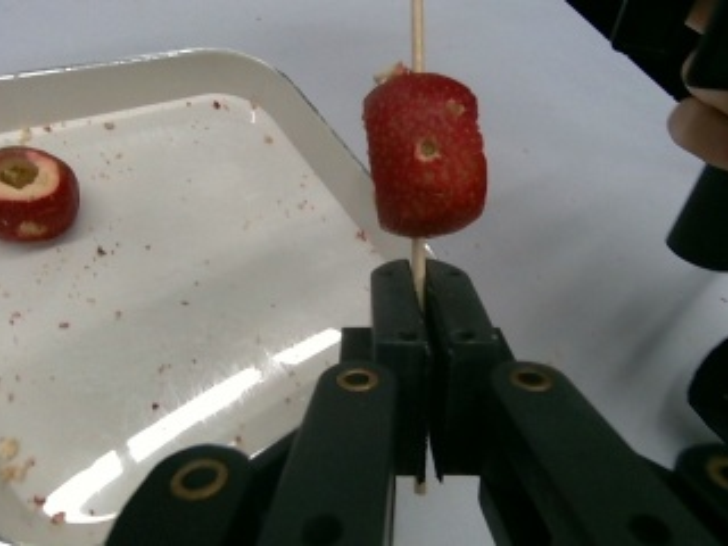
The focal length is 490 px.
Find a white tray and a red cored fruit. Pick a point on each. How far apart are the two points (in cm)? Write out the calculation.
White tray: at (87, 356), depth ≈ 14.0 cm
Red cored fruit: at (21, 187), depth ≈ 14.2 cm
Offset in the image plane ≈ 5.3 cm
Depth offset = 14.2 - 14.0 = 0.2 cm
Distance = sqrt(offset in the image plane^2 + depth offset^2) = sqrt(5.3^2 + 0.2^2) = 5.3 cm
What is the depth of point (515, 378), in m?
0.068
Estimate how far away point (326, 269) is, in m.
0.184
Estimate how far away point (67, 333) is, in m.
0.141
